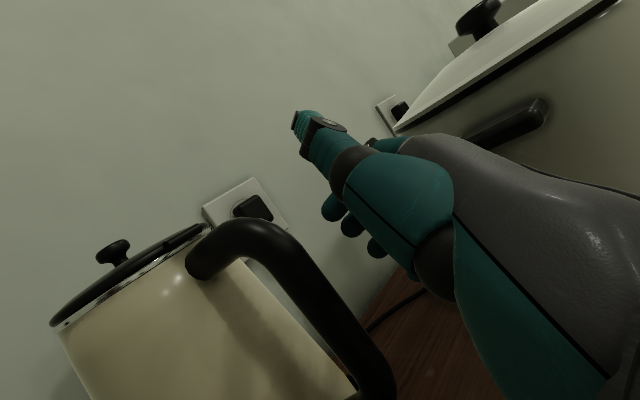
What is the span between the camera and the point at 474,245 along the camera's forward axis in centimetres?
6.7

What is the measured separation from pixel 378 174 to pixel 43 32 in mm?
438

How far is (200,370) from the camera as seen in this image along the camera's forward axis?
191mm

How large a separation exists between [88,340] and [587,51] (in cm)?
35.0

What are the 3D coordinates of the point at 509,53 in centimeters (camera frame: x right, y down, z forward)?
(13.0, -10.0, 22.6)

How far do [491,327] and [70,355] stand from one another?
23.9 cm

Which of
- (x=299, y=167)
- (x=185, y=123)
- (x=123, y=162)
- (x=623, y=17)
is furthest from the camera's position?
(x=299, y=167)

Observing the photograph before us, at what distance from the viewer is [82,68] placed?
363mm

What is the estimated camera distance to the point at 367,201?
0.097 metres

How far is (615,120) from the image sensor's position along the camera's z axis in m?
0.215

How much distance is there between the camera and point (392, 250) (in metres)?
0.091

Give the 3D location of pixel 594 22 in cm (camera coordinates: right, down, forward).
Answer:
(17.3, -11.2, 20.7)

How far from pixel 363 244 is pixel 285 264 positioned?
360mm

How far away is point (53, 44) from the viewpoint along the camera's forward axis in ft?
1.161

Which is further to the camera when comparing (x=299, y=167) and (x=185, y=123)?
(x=299, y=167)

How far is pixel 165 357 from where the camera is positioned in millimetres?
188

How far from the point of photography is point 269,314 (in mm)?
235

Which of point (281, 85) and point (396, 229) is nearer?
point (396, 229)

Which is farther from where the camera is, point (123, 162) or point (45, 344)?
point (123, 162)

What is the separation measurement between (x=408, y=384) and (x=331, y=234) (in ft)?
0.784

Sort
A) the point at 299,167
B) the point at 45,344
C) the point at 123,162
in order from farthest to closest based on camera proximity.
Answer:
the point at 299,167, the point at 123,162, the point at 45,344

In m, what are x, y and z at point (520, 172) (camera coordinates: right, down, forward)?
(0.048, -0.007, 0.079)

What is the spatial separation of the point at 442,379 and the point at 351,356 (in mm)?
139
